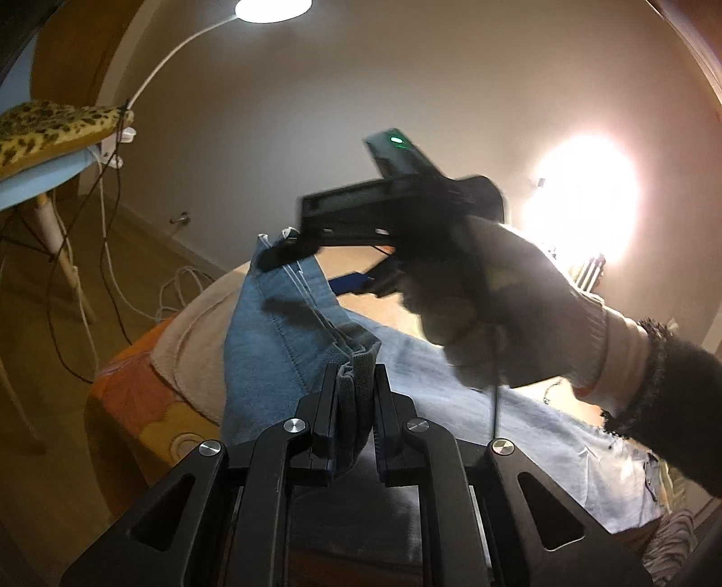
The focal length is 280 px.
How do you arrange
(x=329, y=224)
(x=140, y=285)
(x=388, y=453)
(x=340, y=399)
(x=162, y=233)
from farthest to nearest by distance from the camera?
(x=162, y=233) > (x=140, y=285) > (x=329, y=224) > (x=340, y=399) > (x=388, y=453)

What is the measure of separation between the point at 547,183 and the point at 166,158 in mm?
1121

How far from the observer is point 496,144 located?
528mm

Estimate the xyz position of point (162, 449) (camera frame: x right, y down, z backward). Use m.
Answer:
(-0.091, 0.070, -0.090)

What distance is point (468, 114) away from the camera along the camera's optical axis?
1.685 feet

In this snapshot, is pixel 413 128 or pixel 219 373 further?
pixel 413 128

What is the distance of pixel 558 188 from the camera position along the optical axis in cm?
52.0

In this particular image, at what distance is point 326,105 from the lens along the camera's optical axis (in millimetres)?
562

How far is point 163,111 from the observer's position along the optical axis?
1.948 feet

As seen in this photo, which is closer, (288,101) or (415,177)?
(415,177)

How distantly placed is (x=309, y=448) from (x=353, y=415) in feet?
0.107

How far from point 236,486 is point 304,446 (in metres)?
0.025

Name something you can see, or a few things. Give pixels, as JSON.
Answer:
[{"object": "pants", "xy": [280, 342]}]

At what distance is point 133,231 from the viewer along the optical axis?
2.446 feet

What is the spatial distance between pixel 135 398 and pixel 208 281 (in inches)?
29.46

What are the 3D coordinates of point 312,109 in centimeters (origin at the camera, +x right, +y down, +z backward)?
(-11.4, -47.2, -57.0)

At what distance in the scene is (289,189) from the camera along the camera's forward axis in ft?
2.165

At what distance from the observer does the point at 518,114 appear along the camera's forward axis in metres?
0.484
